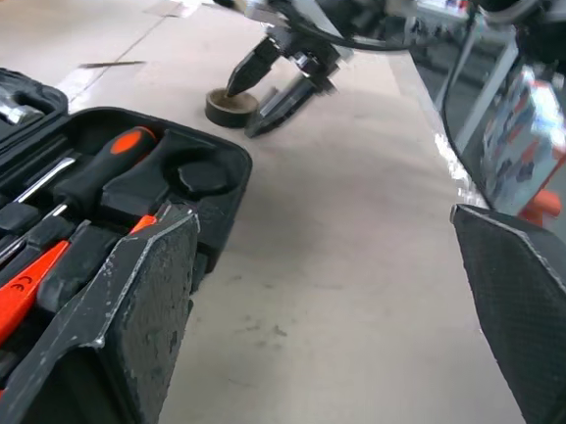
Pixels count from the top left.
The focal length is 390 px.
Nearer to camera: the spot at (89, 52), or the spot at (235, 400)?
spot at (235, 400)

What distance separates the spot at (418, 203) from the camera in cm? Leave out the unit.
32.1

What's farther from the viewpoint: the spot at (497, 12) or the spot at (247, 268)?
spot at (497, 12)

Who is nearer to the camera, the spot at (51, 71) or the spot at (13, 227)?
spot at (13, 227)

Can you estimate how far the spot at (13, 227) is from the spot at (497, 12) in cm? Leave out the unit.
34.4

